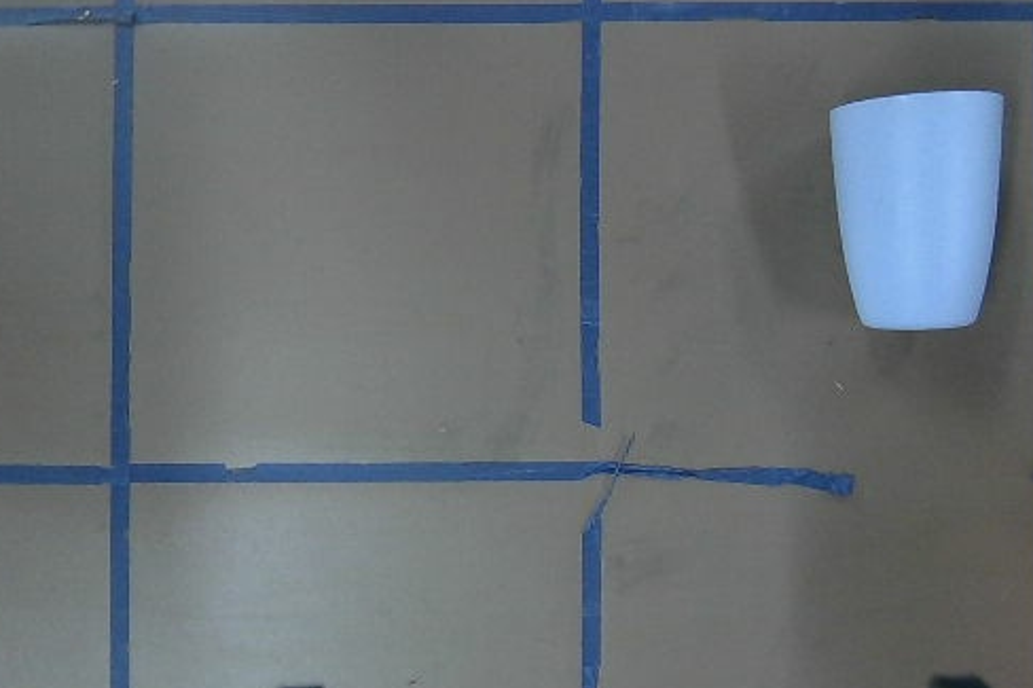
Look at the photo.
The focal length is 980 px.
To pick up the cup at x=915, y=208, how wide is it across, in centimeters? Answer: Roughly 7.3cm.
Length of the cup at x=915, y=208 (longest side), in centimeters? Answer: Roughly 10.9cm.
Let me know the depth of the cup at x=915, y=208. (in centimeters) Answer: Roughly 45.1cm.
